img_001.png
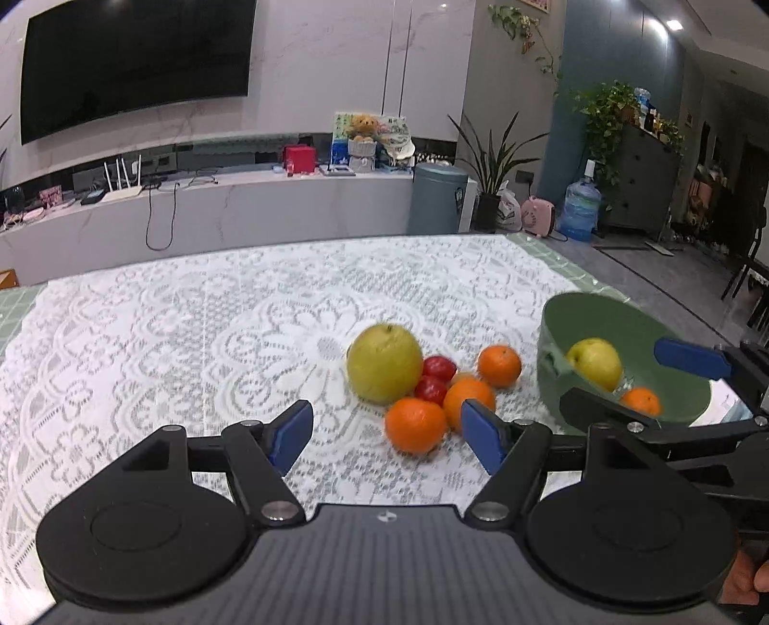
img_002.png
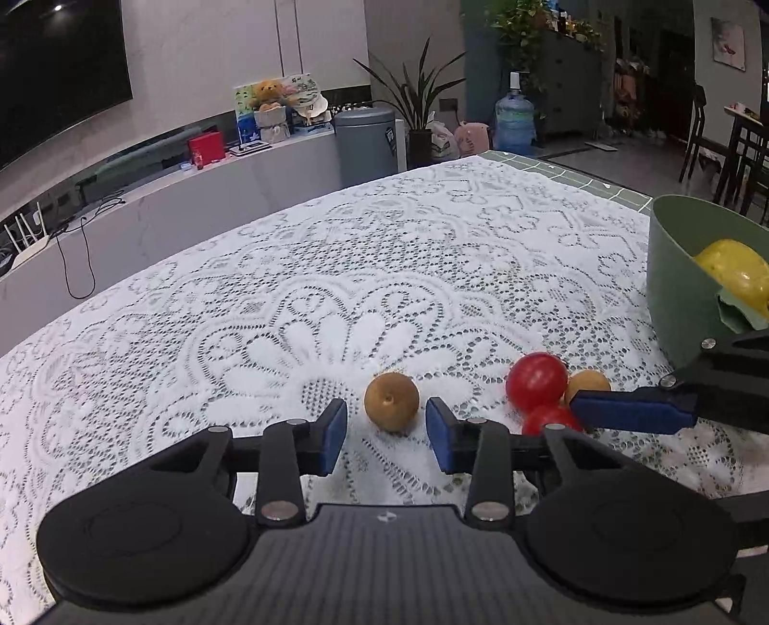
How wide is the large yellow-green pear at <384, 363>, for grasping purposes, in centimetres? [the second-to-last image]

6.1 cm

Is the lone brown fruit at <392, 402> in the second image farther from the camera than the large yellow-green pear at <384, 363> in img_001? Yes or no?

No

